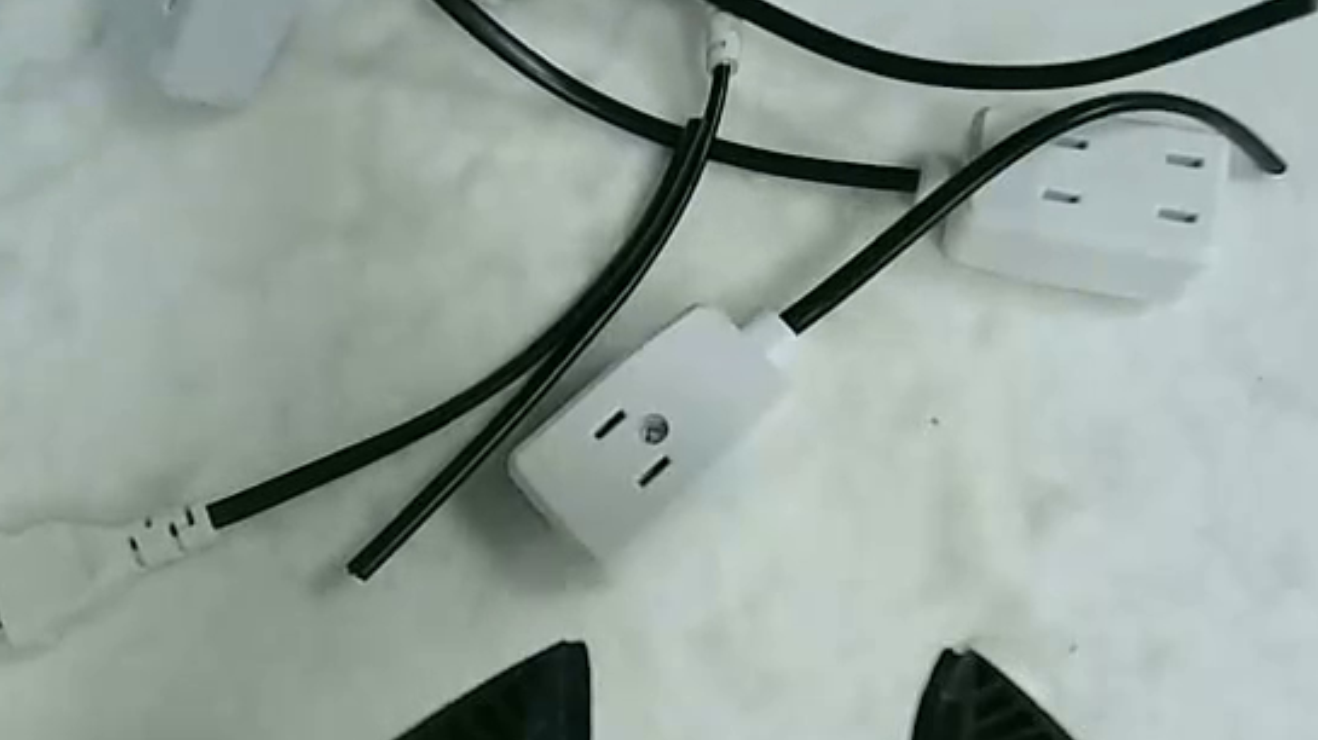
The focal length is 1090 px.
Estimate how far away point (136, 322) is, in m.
0.217
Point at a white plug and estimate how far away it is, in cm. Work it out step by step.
Location: (1108, 211)
Opposite edges: (992, 182), (1216, 223)
Span in the image = sqrt((1216 - 992)^2 + (223 - 182)^2) = 228 px
Real span ≈ 4.1 cm
Depth = focal length * real span / span in the image = 1090 * 4.1 / 228 = 19.6 cm
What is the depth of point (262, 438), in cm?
21.2
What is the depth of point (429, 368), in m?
0.216
